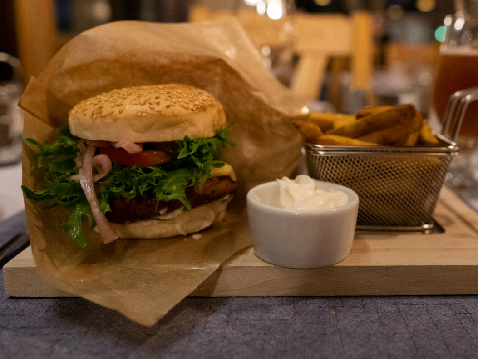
The breadth of the burger is about 4.2 inches.
Width-wise, the brown parchment paper comes in at 8.5 inches.
The depth of the beer glass at (471, 69) is 18.6 inches.
The real-world distance between the breaded patty at (154, 207) and the metal fry basket at (403, 169) is approximately 7.1 inches.
Measured from the camera, the closer of the brown parchment paper and the breaded patty is the breaded patty.
